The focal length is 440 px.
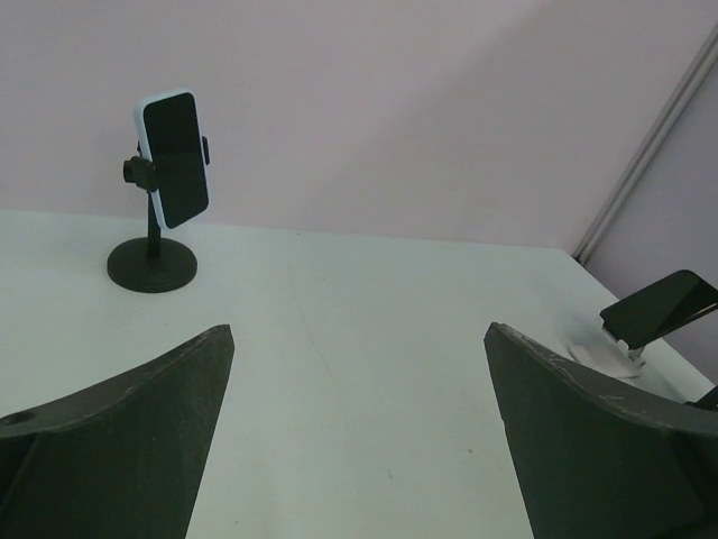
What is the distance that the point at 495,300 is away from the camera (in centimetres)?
76.2

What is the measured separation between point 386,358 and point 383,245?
288 millimetres

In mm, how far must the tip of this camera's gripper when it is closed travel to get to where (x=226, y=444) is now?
337

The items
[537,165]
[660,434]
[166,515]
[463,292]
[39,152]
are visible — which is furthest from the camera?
[537,165]

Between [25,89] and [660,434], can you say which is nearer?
[660,434]

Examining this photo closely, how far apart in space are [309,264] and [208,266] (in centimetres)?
15.4

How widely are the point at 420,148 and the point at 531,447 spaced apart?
2.270 feet

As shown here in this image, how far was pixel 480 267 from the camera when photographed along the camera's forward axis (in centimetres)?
84.3

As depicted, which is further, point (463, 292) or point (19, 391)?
point (463, 292)

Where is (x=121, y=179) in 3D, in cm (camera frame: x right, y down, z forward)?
(-35.2, -13.7, 63.6)

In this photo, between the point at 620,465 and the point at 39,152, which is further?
the point at 39,152

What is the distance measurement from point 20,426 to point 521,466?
4.39 inches

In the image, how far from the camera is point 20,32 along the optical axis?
19.85 inches

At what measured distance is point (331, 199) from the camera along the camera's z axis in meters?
0.759

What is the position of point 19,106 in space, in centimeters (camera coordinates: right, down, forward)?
(-43.2, -21.0, 54.7)

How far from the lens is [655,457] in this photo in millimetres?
63

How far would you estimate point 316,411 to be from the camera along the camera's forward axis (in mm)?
482

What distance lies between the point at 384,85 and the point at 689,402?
0.674 meters

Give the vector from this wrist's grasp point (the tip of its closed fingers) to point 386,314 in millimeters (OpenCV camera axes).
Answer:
(37, 44, 502)

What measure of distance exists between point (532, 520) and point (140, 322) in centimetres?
50.8

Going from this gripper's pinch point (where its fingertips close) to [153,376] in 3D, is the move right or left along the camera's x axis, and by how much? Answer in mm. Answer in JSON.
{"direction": "left", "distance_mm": 45}

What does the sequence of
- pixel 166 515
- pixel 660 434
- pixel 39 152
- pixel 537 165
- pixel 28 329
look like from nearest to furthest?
pixel 660 434
pixel 166 515
pixel 28 329
pixel 39 152
pixel 537 165

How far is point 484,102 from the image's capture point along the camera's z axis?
734 millimetres

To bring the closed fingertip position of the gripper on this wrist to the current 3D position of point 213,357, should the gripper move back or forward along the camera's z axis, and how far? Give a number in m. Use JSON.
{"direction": "back", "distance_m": 0.018}

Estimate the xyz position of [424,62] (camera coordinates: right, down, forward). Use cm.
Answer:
(9.4, -32.0, 66.3)

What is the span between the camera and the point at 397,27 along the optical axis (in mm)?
620

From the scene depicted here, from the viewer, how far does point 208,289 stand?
1.946 ft
